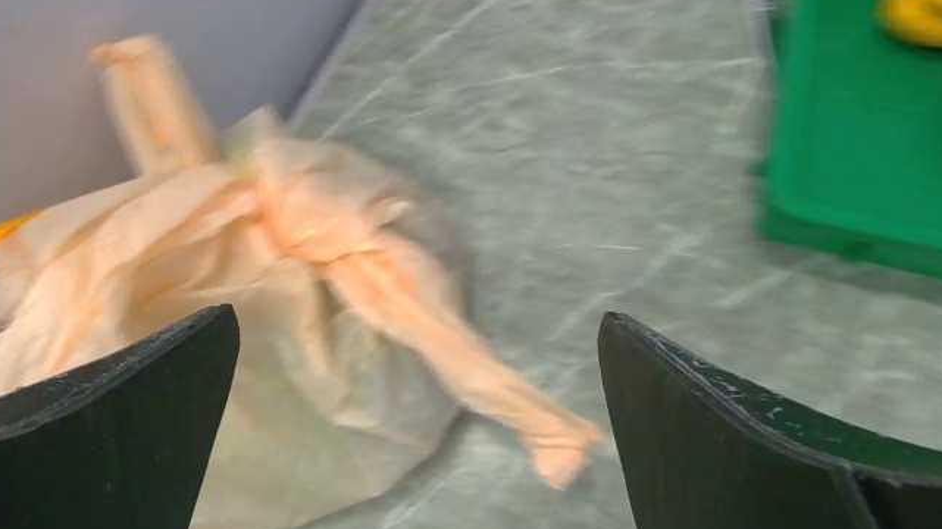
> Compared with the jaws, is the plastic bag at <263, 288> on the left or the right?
left
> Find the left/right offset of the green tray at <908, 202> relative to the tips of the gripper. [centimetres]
29 cm to the right
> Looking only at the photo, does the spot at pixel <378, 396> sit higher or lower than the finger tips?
lower
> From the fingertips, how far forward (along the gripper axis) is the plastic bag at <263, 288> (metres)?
0.09 m
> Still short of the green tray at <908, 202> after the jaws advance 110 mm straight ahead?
yes
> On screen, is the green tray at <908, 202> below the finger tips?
no
